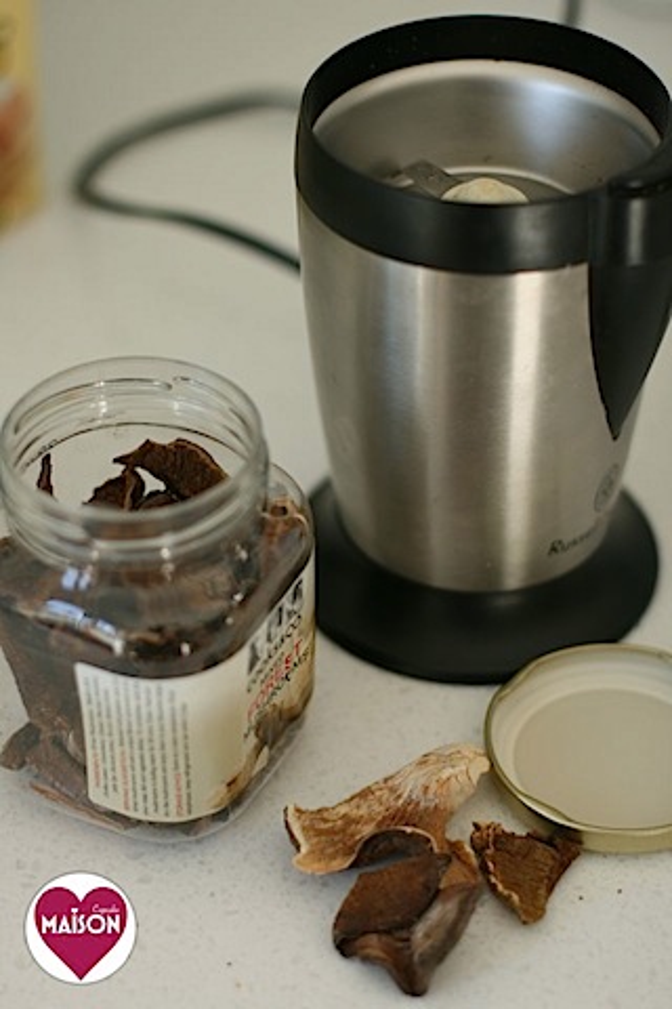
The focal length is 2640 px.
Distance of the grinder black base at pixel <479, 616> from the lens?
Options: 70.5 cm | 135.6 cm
70.5 cm
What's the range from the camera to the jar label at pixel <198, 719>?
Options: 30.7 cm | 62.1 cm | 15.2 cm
62.1 cm
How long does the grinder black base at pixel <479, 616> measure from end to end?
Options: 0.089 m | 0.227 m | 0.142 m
0.089 m
